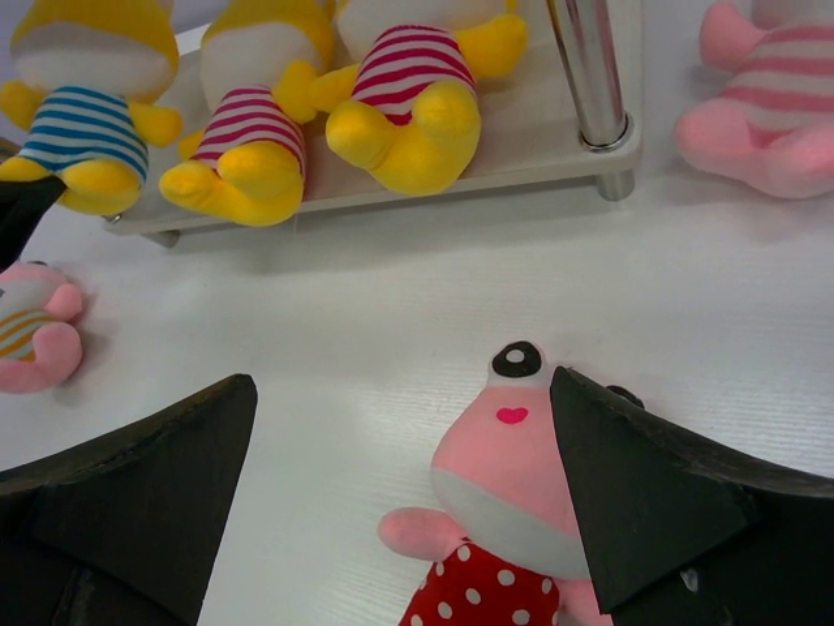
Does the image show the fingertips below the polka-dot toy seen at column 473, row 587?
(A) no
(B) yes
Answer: A
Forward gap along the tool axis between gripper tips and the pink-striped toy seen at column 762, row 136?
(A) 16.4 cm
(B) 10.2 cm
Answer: A
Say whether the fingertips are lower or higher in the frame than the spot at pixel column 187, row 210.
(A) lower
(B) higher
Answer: A
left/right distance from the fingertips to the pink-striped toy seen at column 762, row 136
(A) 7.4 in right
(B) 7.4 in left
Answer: A
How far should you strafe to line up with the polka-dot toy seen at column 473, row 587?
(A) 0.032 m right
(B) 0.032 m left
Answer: A
